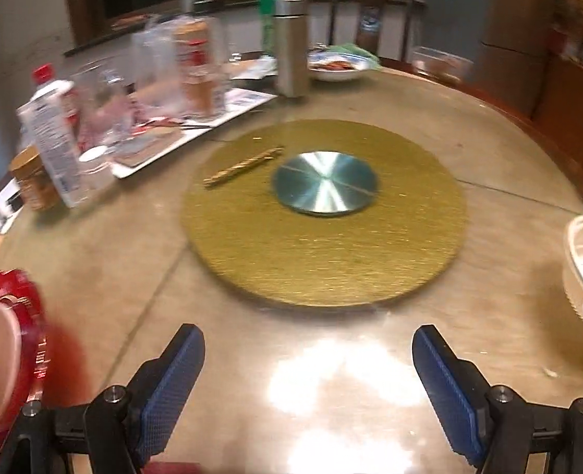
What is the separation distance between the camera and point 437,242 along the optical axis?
0.978 feet

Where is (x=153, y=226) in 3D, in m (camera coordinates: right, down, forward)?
(-0.166, -0.014, 0.363)

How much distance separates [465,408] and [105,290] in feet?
1.11

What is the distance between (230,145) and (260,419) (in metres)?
0.35

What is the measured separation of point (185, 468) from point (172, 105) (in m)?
0.50

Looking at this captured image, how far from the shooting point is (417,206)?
13.20 inches

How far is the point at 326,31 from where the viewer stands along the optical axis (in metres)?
1.39

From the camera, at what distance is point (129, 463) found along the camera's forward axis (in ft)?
0.16

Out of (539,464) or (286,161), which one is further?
(286,161)

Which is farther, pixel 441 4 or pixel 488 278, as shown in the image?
pixel 441 4

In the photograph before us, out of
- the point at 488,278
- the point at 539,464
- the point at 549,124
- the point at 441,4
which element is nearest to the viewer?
the point at 539,464

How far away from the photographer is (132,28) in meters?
1.12

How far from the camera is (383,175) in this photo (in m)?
0.38

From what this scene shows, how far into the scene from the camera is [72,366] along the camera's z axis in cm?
23.8

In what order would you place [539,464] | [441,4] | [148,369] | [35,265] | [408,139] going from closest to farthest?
[148,369], [539,464], [35,265], [408,139], [441,4]

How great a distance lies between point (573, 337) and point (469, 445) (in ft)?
0.99

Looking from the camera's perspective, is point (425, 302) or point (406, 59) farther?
point (406, 59)

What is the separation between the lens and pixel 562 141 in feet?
4.46

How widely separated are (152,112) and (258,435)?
0.51m

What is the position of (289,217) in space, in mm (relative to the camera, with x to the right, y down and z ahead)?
(-2, -20, 331)

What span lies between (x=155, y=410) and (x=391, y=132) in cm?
47.1

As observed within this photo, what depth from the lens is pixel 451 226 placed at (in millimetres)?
313

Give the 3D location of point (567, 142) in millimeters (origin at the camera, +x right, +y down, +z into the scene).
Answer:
(1642, -582, 1337)
